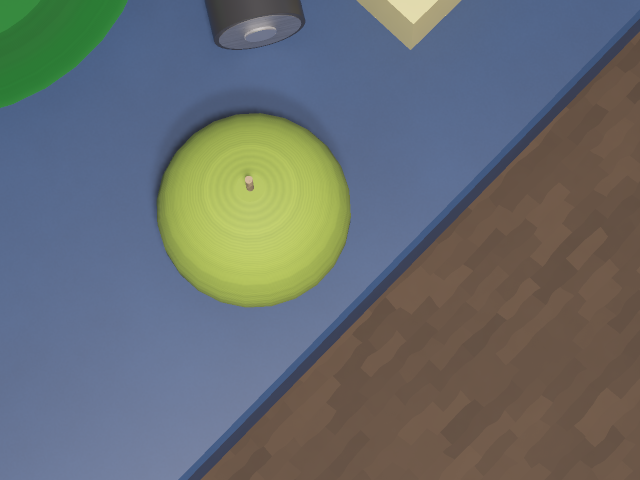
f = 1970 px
From this vantage point, how far off is the surface at (215, 282)? Answer: 643 mm
In this photo, does the surface at (287, 450) lie less than 800 mm from the point the shot was taken from? Answer: no
How far is the surface at (585, 249) away from the surface at (164, 150)? Answer: 952 mm
depth of the surface at (0, 107) Answer: 680 mm
Which is closer to the camera if you compare the surface at (164, 150) and the surface at (335, 348)? Answer: the surface at (164, 150)
